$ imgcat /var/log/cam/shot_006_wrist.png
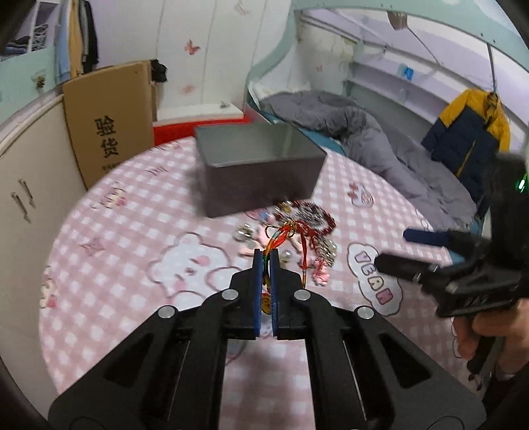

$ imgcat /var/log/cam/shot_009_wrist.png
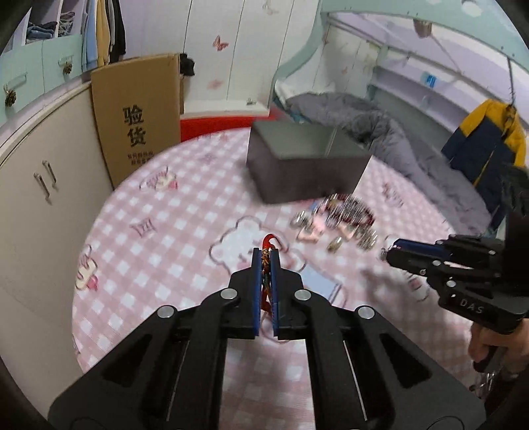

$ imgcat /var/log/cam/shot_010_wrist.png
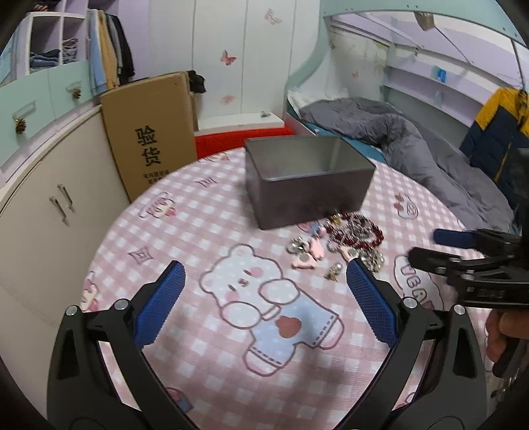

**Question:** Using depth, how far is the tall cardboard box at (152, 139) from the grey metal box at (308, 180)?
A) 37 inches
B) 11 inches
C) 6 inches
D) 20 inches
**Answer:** A

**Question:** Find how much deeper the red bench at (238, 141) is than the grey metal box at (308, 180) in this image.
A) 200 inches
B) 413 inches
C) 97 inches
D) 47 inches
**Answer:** D

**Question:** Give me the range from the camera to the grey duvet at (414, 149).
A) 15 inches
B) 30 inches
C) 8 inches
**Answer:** B

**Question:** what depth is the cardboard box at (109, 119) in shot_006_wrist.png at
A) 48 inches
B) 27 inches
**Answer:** B

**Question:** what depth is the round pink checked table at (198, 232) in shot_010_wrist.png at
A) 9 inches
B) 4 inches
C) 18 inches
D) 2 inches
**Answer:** A

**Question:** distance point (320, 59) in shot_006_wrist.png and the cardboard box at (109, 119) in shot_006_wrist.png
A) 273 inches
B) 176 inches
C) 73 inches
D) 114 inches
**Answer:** C

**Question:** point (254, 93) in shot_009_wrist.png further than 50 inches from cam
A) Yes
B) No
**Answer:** A

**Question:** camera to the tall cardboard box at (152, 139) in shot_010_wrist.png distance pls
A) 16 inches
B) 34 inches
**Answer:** B

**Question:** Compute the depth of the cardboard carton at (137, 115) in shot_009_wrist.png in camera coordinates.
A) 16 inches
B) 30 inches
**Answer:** B

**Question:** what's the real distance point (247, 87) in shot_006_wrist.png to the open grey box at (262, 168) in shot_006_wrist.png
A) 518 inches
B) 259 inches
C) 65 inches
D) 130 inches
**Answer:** C

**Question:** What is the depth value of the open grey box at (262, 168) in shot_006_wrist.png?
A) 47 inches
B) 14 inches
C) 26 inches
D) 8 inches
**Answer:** D

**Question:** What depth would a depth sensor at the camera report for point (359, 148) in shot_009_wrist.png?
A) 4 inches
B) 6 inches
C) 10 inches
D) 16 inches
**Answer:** C

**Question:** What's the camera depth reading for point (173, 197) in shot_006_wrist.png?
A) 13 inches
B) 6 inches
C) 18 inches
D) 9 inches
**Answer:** D

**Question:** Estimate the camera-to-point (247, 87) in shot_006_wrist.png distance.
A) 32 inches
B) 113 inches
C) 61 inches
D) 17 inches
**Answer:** C

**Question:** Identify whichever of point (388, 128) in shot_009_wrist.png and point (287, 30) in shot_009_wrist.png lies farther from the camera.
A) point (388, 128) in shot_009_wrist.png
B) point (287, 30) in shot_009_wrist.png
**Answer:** B

